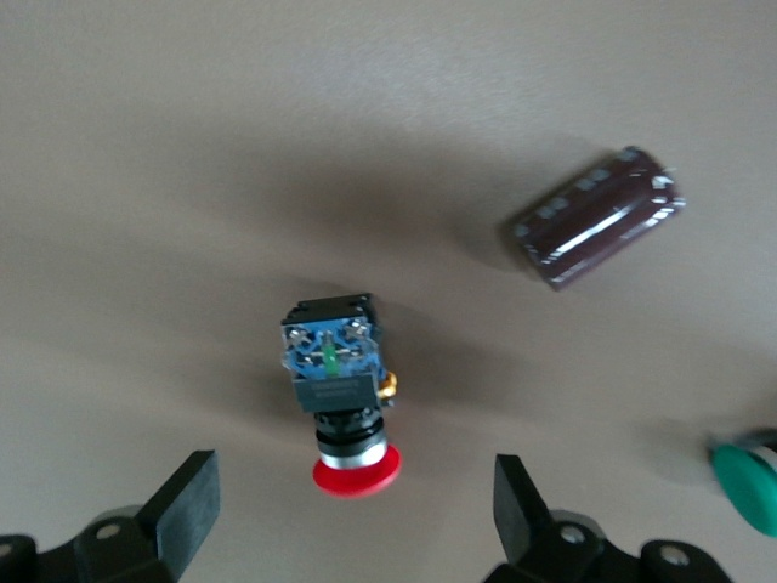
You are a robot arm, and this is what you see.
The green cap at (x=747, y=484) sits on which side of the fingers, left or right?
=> right
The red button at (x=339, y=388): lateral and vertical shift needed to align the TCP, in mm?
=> 9 mm left, 20 mm up
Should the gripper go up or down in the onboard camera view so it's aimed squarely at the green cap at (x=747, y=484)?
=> down
